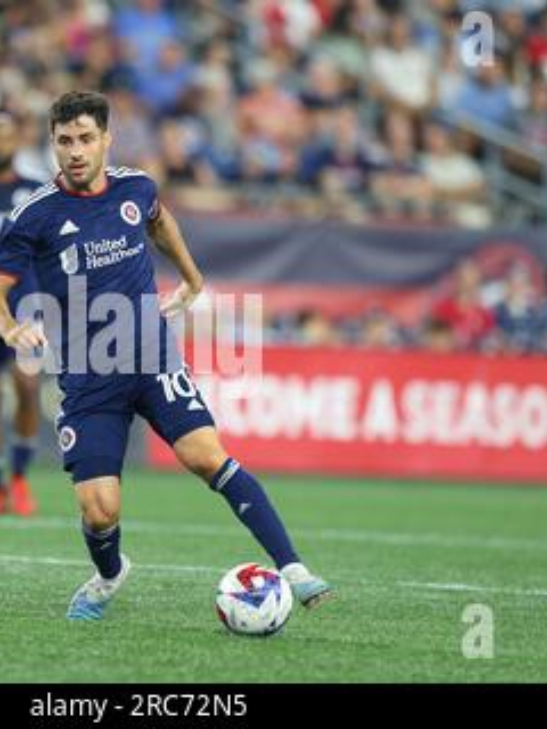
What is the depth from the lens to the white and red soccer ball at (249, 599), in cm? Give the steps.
Opposite edges: (214, 599), (294, 599)
Physical size across the view ≈ 30.8 cm
Size in the image = 294 − 214 = 80 px
Focal length ≈ 2200 px
Distance from the camera = focal length × physical size ÷ size in the image = 2200 × 30.8 ÷ 80 = 847.0 cm
